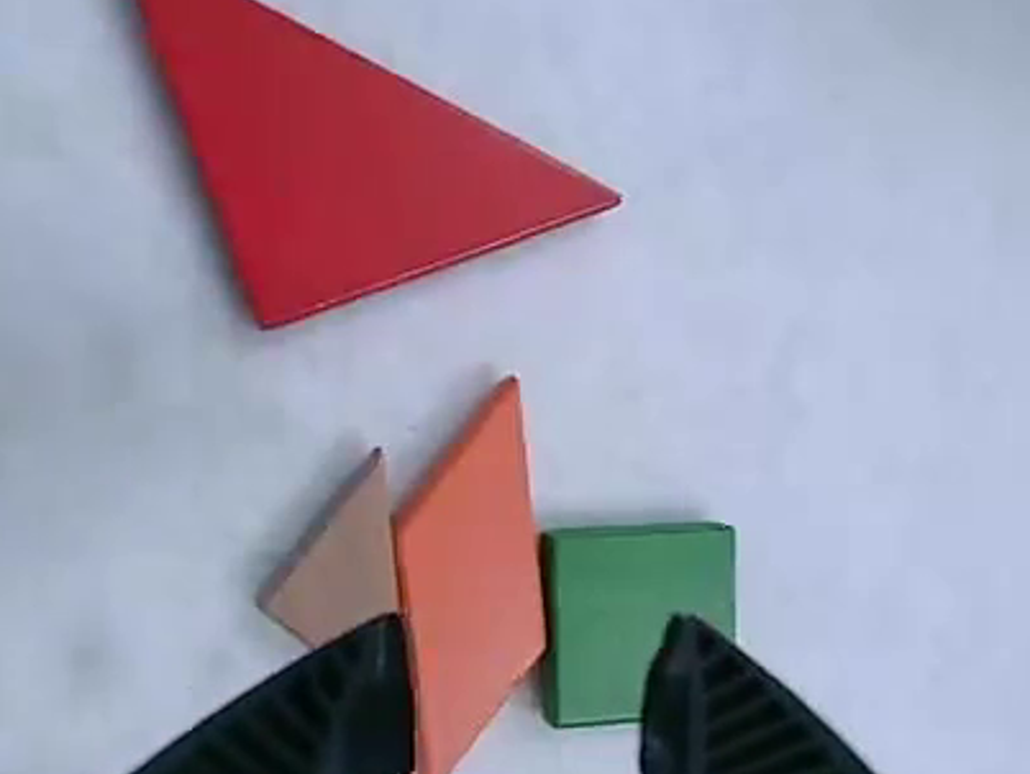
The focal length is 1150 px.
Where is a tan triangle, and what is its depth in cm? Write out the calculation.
Position in the image: (339, 580)
Edges: (316, 527), (396, 587)
Span in pixels = √((396 - 316)² + (587 - 527)²) = 100 px
Real span ≈ 1.8 cm
Depth = focal length × real span / span in pixels = 1150 × 1.8 / 100 = 20.7 cm
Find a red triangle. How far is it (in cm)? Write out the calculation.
Position in the image: (349, 183)
Edges: (249, 294), (370, 65)
Span in pixels = √((370 - 249)² + (294 - 65)²) = 259 px
Real span ≈ 4.4 cm
Depth = focal length × real span / span in pixels = 1150 × 4.4 / 259 = 19.5 cm
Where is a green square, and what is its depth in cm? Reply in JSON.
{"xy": [618, 580], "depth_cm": 20.3}
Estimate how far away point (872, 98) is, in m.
0.22
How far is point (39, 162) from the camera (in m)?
0.19
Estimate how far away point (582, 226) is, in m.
0.21
